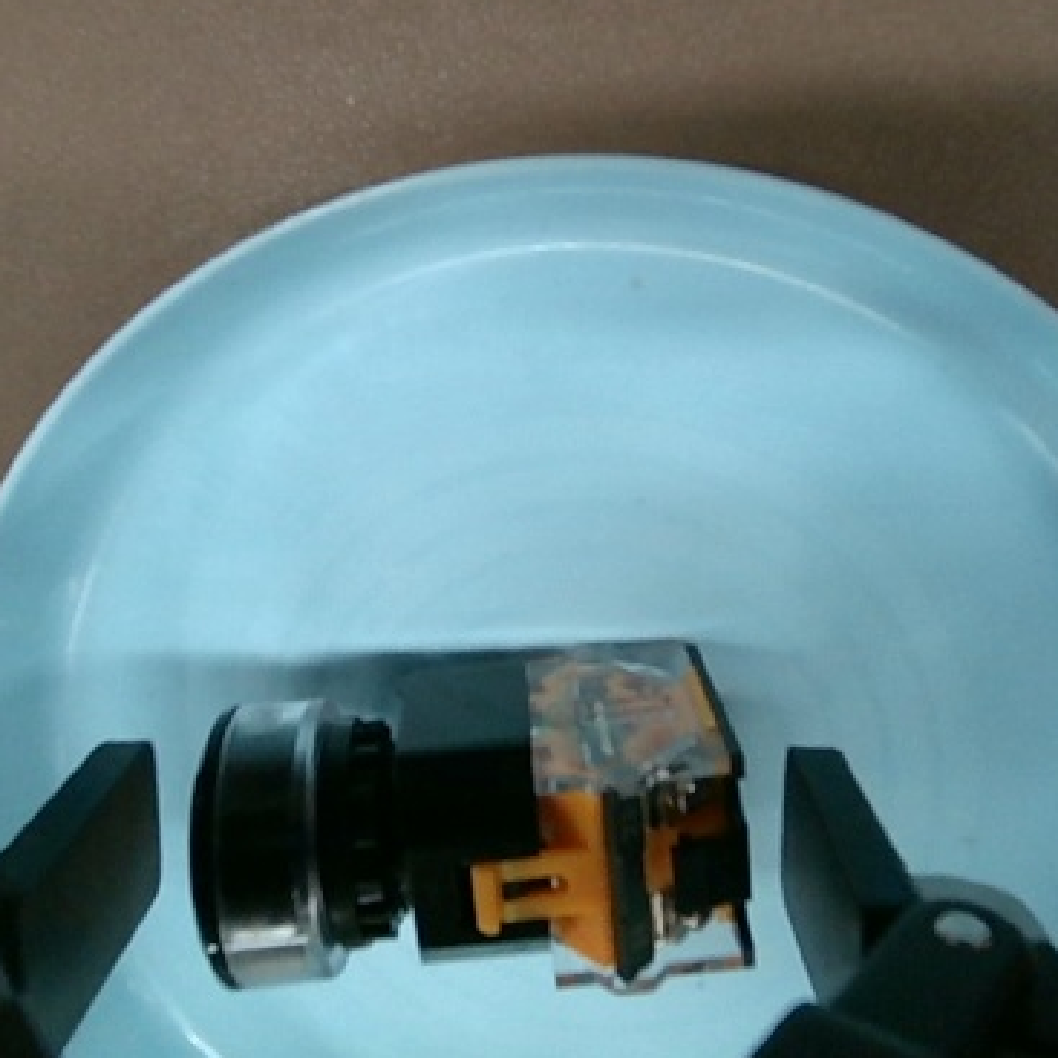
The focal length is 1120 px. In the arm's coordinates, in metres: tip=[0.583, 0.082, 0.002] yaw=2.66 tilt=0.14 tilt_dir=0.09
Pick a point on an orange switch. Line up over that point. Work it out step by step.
Orange switch: pixel (500, 843)
Where the gripper would land: (469, 812)
Error right in the picture ≈ 0.010 m
Error up in the picture ≈ 0.013 m (measured parallel to the ground, though from here the point appears below the landing spot)
Picture right, in the arm's axes = (cos(yaw), sin(yaw)) = (cos(2.66), sin(2.66)) = (-0.886, 0.463)
Picture up, in the arm's axes = (-sin(yaw), cos(yaw)) = (-0.463, -0.886)
Move = error right × picture right + error up × picture up = 0.010 × (-0.886, 0.463) + 0.013 × (-0.463, -0.886) = (-0.015, -0.007) m
Target = tip + move = (0.583, 0.082) + (-0.015, -0.007) = (0.568, 0.075) m
Distance to move = √((-0.015)² + (-0.007)²) = 0.017 m
Lined up already (within 0.02 m)? 0.017 < 0.02, so yes
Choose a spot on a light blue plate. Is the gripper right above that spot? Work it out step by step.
Light blue plate: pixel (759, 407)
Where the gripper would land: (469, 812)
Error right in the picture ≈ 0.042 m
Error up in the picture ≈ 0.060 m
Picture right, in the arm's axes = (cos(yaw), sin(yaw)) = (cos(2.66), sin(2.66)) = (-0.886, 0.463)
Picture up, in the arm's axes = (-sin(yaw), cos(yaw)) = (-0.463, -0.886)
Move = error right × picture right + error up × picture up = 0.042 × (-0.886, 0.463) + 0.060 × (-0.463, -0.886) = (-0.065, -0.034) m
Target = tip + move = (0.583, 0.082) + (-0.065, -0.034) = (0.518, 0.048) m
Distance to move = √((-0.065)² + (-0.034)²) = 0.073 m
Lined up (within 0.02 m)? 0.073 ≥ 0.02, so no
